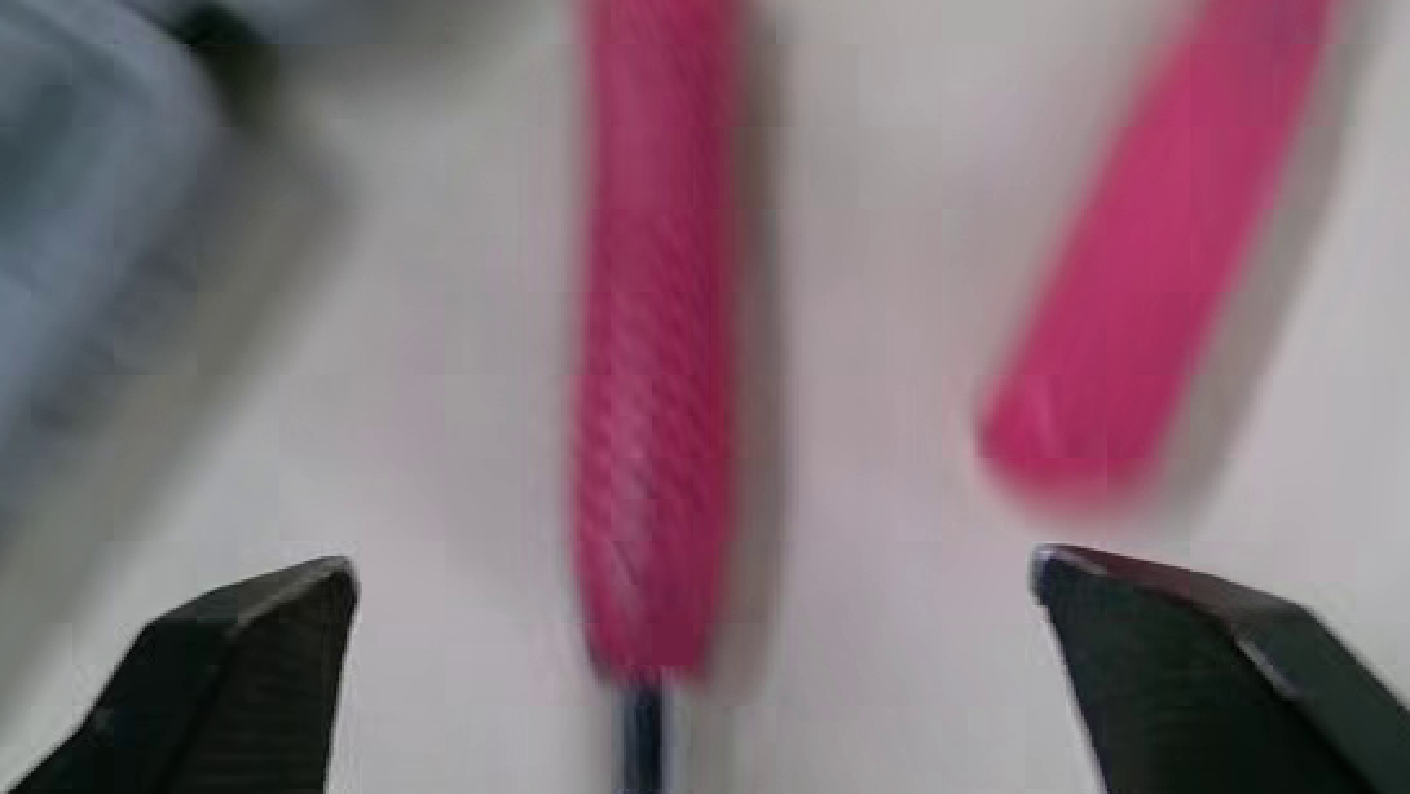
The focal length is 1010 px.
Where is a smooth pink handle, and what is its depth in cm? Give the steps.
Position in the image: (1090, 394)
Opposite edges: (1117, 149), (1265, 216)
Size in the image = √((1265 − 1117)² + (216 − 149)²) = 162 px
True size ≈ 1.8 cm
Depth = focal length × true size / size in the image = 1010 × 1.8 / 162 = 11.2 cm
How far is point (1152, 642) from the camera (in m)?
0.08
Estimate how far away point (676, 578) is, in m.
0.12
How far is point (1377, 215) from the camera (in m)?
0.12
